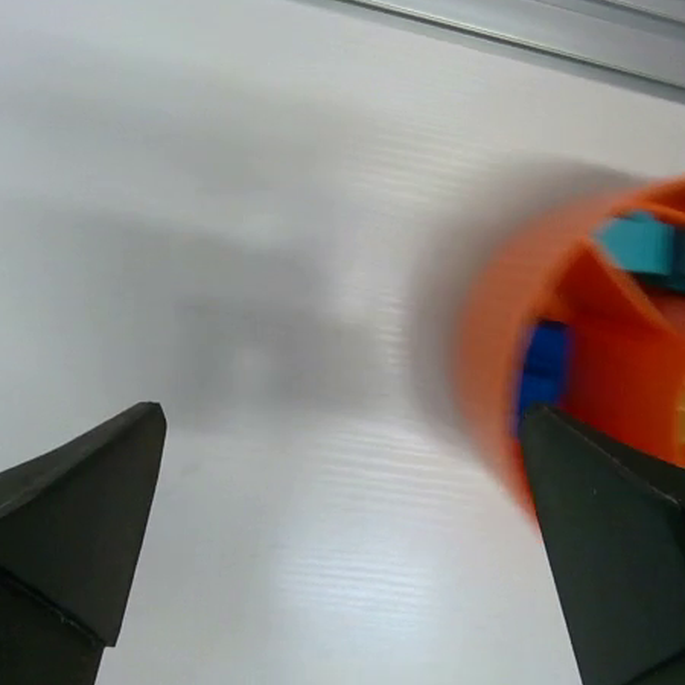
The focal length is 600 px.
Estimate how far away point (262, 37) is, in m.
0.258
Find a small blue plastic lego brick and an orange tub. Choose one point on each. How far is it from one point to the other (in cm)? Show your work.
Small blue plastic lego brick: pixel (637, 241), depth ≈ 21.8 cm
Orange tub: pixel (640, 343), depth ≈ 19.7 cm
Difference across the image ≈ 3.8 cm
Depth difference = 21.8 - 19.7 = 2.1 cm
Distance = √(difference across the image² + depth difference²) = √(3.8² + 2.1²) = 4.3 cm
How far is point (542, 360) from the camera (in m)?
0.232
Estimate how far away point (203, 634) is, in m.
0.288
